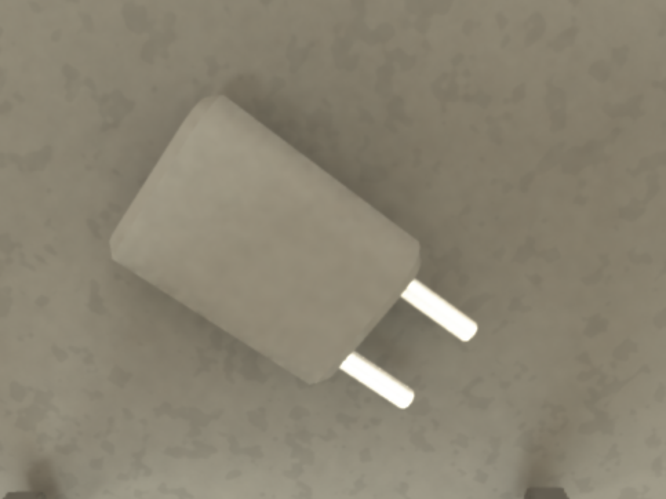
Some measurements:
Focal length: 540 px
Between the charger at (273, 248) and pixel (251, 458), what's closest to the camera? the charger at (273, 248)
Tell me the distance from the viewpoint to pixel (258, 428). In mm, please. 118mm
Is pixel (537, 24) more in the foreground than pixel (417, 390)? yes
Please tell me the depth of pixel (437, 270) as seen from the camera. In mm, please. 108mm
How far does pixel (499, 46) lie from the point of view of this shot? In mm, please. 96mm
